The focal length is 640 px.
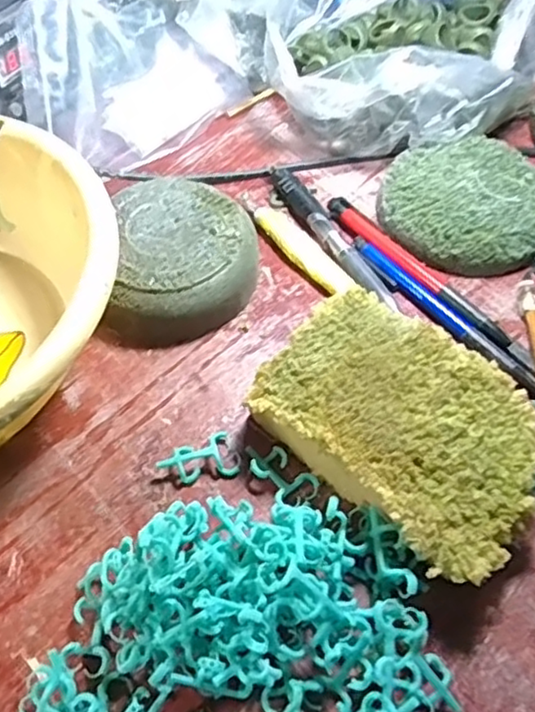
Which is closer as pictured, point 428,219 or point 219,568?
point 219,568

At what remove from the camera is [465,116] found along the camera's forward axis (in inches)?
16.97

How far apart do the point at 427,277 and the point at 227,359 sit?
0.13 m

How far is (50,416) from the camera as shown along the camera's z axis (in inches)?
13.30

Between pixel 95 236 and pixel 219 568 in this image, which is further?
pixel 95 236

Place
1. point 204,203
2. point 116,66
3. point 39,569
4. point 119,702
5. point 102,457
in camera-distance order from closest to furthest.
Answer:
point 119,702 → point 39,569 → point 102,457 → point 204,203 → point 116,66

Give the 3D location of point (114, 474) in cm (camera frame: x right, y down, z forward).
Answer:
(-7.8, 6.1, 32.1)

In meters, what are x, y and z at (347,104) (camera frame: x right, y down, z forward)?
(0.050, -0.159, 0.416)

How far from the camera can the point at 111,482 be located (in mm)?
319

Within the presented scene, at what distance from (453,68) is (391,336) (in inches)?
7.81

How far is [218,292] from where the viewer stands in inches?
14.05

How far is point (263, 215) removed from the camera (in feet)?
1.35

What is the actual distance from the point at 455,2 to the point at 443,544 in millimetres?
431

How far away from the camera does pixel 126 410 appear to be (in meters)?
0.34

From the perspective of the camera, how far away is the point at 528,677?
0.28 metres

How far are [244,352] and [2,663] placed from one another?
196mm

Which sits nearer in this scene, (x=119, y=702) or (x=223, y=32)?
(x=119, y=702)

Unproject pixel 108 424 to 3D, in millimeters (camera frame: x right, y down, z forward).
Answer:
(-86, 37, 337)

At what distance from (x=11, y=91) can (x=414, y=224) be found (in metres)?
0.28

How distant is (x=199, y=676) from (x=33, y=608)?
87 millimetres

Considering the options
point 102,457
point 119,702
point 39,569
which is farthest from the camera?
point 102,457

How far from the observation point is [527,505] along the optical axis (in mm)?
289

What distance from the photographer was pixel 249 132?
0.48m
